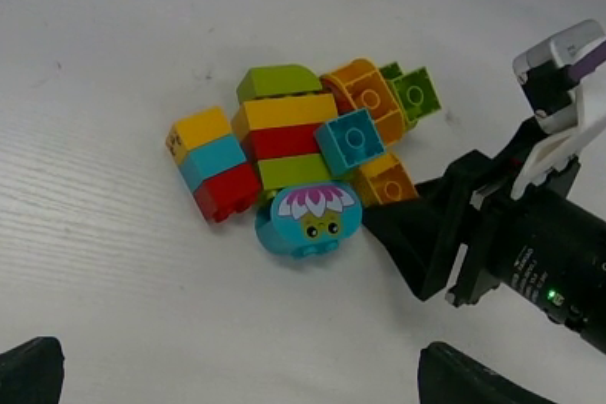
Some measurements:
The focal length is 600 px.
side-to-side offset of the yellow brick at pixel (x=204, y=128) from fingertips
(Unit: centimetres)
left by 2.7
side-to-side offset of the lime green brick at pixel (x=272, y=82) from fingertips
(Unit: centimetres)
right by 1.3
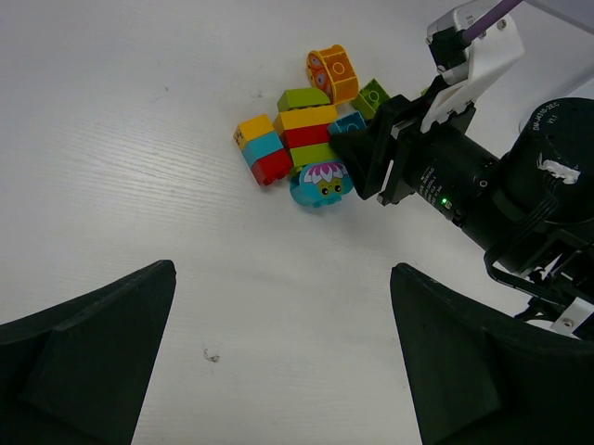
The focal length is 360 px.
side-to-side offset of the lime green brick at pixel (x=302, y=97) from fingertips
(Unit: centimetres)
right by 1.3
side-to-side offset of the yellow brick at pixel (x=256, y=127) from fingertips
(Unit: centimetres)
left by 3.1
